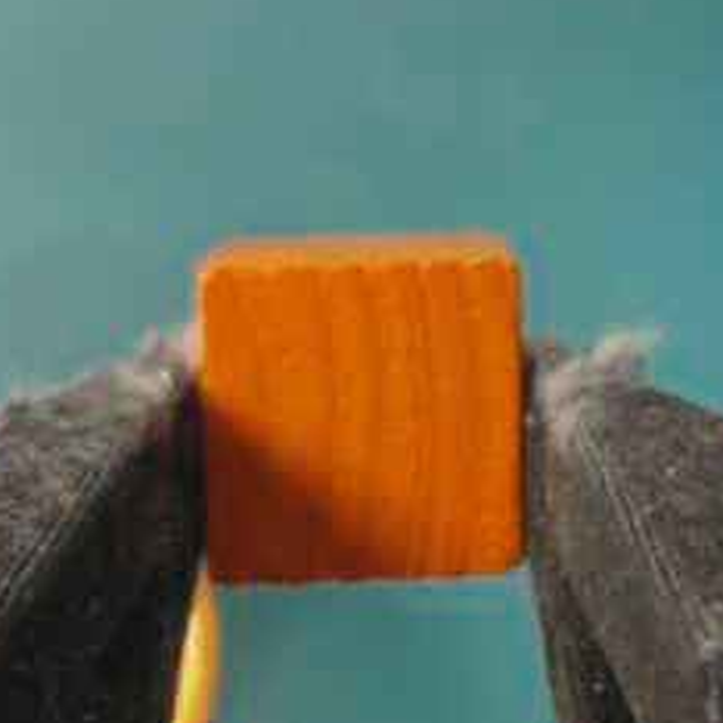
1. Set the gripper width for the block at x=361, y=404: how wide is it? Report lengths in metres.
~0.022 m
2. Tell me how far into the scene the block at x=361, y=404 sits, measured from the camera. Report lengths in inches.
~5.6 in
